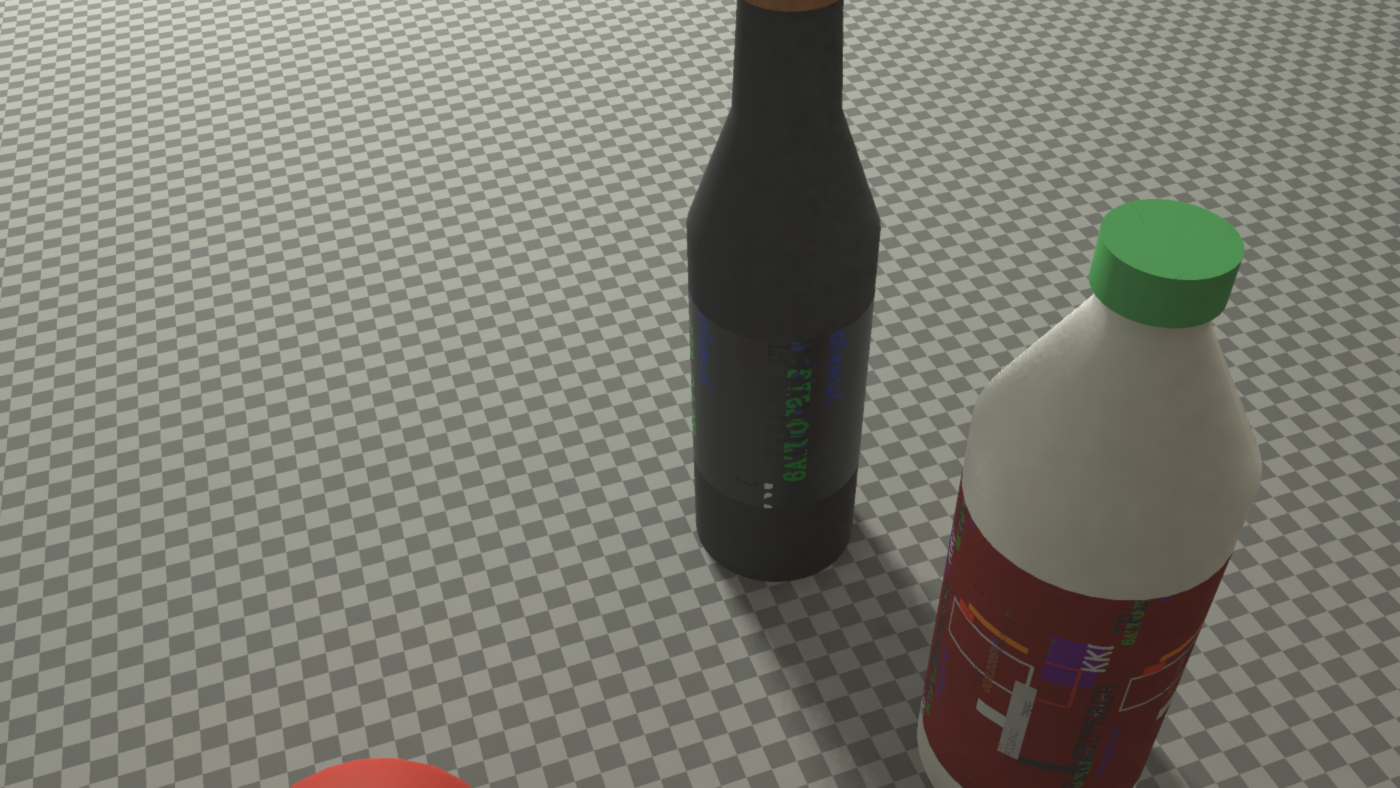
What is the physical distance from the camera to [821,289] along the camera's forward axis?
0.368m

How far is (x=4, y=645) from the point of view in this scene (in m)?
0.443

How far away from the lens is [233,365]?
55.3 cm

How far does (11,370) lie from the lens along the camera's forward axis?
21.78 inches

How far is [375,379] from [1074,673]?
1.099ft

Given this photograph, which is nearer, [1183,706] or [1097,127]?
[1183,706]

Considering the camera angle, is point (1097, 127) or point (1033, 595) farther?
point (1097, 127)

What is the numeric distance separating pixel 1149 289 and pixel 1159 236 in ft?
0.049

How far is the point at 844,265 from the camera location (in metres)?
0.367

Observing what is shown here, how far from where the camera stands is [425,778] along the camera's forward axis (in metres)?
0.328

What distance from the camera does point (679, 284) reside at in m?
0.590

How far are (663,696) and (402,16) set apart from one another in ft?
1.785

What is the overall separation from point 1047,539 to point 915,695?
14.3 centimetres

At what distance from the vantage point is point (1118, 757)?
35.0 centimetres

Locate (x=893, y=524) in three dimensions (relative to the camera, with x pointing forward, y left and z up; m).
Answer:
(0.477, -0.074, -0.050)

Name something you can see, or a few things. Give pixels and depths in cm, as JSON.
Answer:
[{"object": "bottle", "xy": [1093, 519], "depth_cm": 28.7}]

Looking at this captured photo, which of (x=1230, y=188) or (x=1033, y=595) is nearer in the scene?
(x=1033, y=595)

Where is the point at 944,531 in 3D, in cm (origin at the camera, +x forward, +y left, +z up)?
(47.4, -9.3, -5.2)
